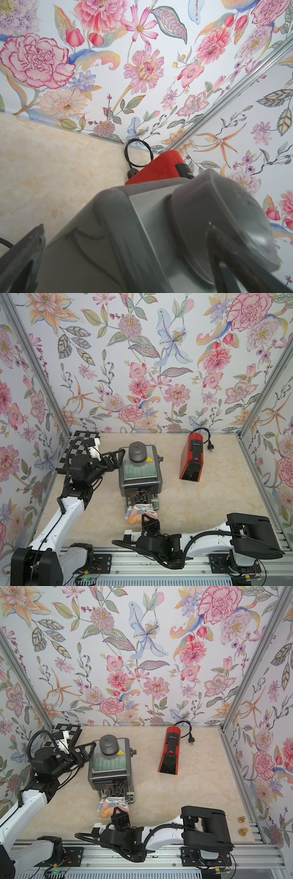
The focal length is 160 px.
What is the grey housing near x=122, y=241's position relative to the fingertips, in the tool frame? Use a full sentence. Relative to the jaws and in their own frame, the grey housing near x=122, y=241 is 0.2 cm left, 0.8 cm down and 0.2 cm forward.
